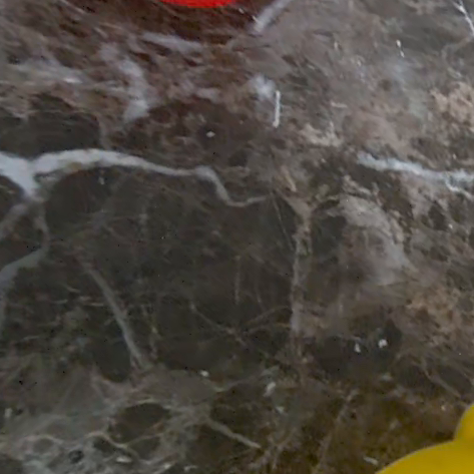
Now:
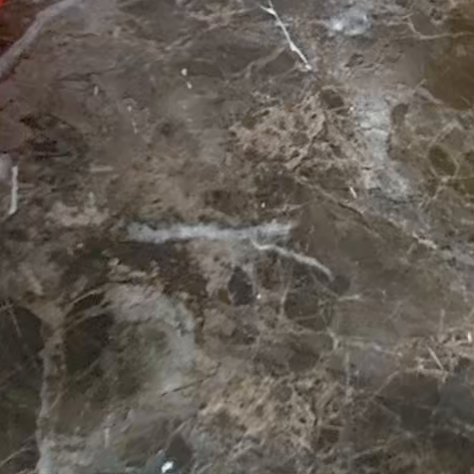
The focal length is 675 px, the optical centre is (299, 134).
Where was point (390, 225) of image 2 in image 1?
out of view
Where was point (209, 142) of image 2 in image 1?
[416, 100]
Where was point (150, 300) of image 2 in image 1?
[372, 212]
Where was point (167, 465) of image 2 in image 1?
[383, 341]
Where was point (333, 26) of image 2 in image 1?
out of view
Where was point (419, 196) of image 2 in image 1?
out of view
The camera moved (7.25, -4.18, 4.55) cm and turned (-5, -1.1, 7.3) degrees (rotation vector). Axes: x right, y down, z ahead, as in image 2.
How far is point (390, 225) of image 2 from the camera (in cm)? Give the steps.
In image 1: out of view, so can't triangulate
Depth by eye ≈ 21.4 cm
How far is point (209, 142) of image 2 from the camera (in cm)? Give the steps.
In image 1: (416, 100)
Lens distortion: small
Without the rotation = (416, 100) rotated by (5, 1.1, -7.3) degrees = (421, 25)
Parallax in x = 421 − 209 = 212 px
Pixels from centre = 421 − 299 = 122 px
Depth = (focal length × move right − pixels from centre × move ahead) ÷ parallax = (675 × 7.25 − 122 × 4.55) ÷ 212 = (4893.75 − 555.1) ÷ 212 = 4338.65 ÷ 212 = 20.5 cm
